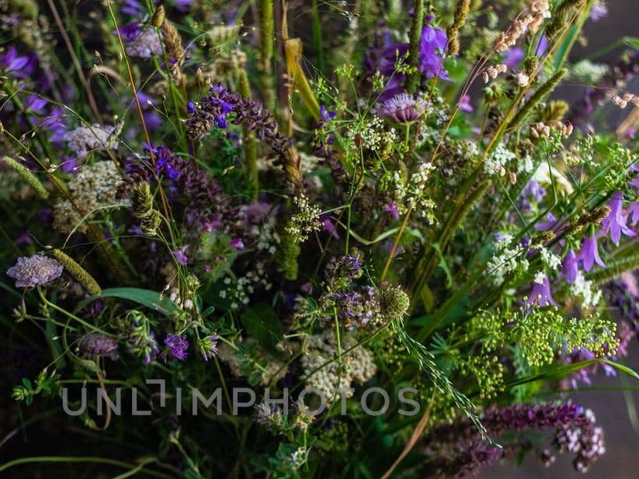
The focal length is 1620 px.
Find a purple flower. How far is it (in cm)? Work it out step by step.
Position in the image: (522, 428)
Edges: (421, 451), (601, 428)
Size in pixels = √((601 - 421)² + (451 - 428)²) = 181 px
Real size ≈ 11.1 cm
Depth = focal length × real size / size in pixels = 1620 × 11.1 / 181 = 99.3 cm
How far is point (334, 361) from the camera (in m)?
0.92
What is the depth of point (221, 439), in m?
0.99
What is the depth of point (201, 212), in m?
0.91
